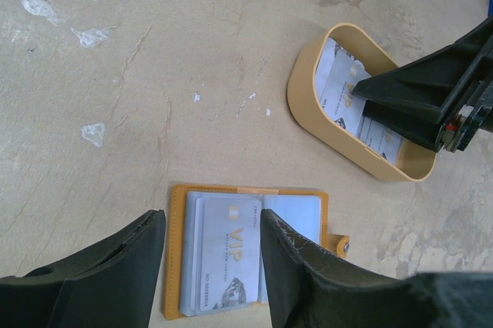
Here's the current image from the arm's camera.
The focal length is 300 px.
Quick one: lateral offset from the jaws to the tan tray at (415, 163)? 22.4 cm to the right
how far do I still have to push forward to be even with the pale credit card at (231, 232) about 3.9 cm
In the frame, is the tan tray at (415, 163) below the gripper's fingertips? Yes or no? no
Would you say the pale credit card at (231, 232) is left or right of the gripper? right
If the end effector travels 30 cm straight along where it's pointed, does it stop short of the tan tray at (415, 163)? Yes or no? no
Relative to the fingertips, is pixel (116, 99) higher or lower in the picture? higher
